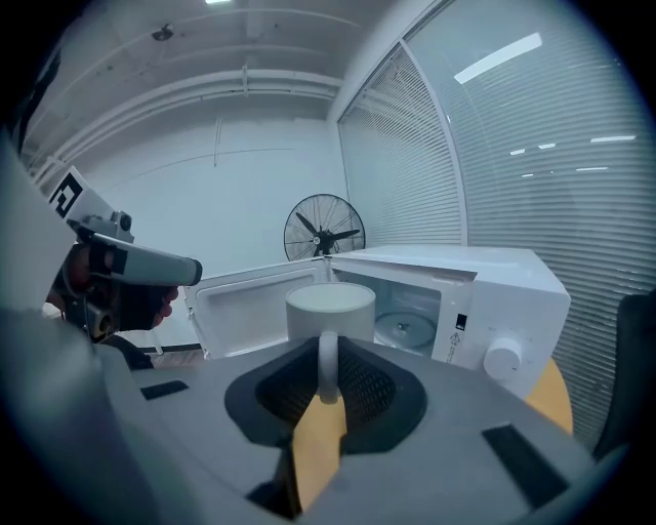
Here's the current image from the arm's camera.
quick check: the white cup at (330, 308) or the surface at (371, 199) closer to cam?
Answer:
the white cup at (330, 308)
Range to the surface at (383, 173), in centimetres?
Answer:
roughly 100.8 cm
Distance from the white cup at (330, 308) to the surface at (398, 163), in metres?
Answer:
roughly 1.112 m
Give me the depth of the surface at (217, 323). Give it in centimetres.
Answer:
roughly 29.3 cm
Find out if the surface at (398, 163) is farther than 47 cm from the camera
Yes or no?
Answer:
yes
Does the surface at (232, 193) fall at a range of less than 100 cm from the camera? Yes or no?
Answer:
no
